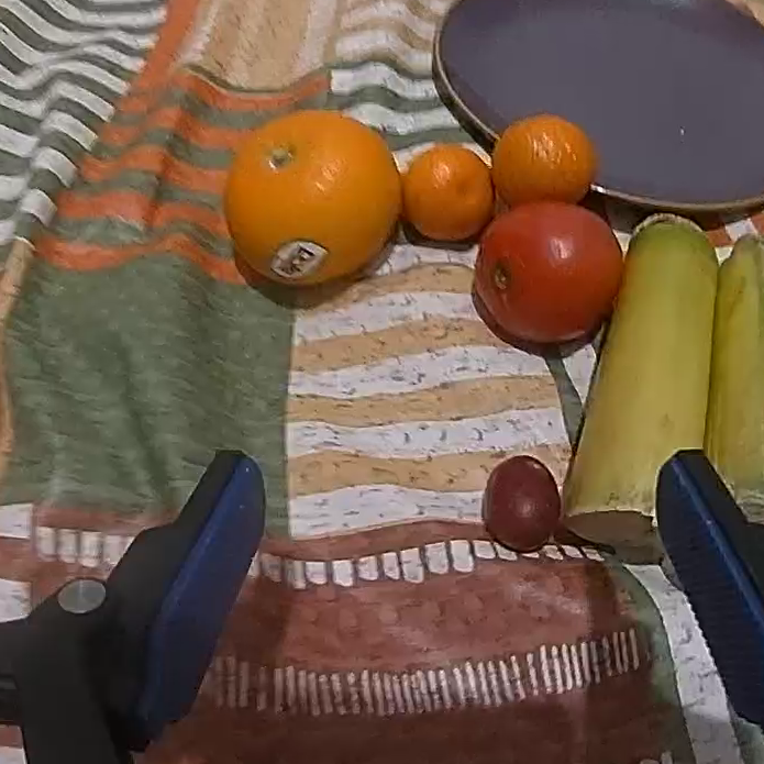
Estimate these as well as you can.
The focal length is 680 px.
**Which of these is tinier in real life, the orange at (x=311, y=194) or the small dark fruit at (x=519, y=507)?**
The small dark fruit.

**For the small dark fruit at (x=519, y=507), the stationary target, which direction must the purple plate at (x=696, y=110) be moved horizontally in the image?**
Left.

**Picture-wise, does getting the small dark fruit at (x=519, y=507) to the orange at (x=311, y=194) require moving it down or up?**
Up.

**If the small dark fruit at (x=519, y=507) were slid to the purple plate at (x=696, y=110), which way would it move in the image, down or up?**
Up.

**The purple plate at (x=696, y=110) is the target. Which way does the orange at (x=311, y=194) have to move in the image to reach it, right or left?**
Right.

**If the purple plate at (x=696, y=110) stays put, does the orange at (x=311, y=194) need a nudge closer to the camera or farther from the camera to meet it?**
Farther.

